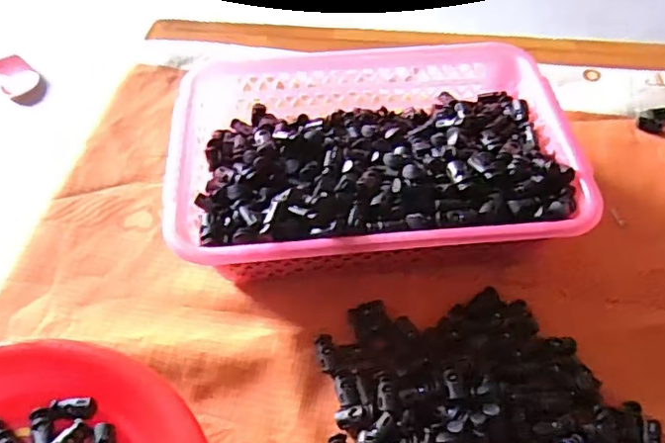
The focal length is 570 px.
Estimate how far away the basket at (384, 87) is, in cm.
47.8
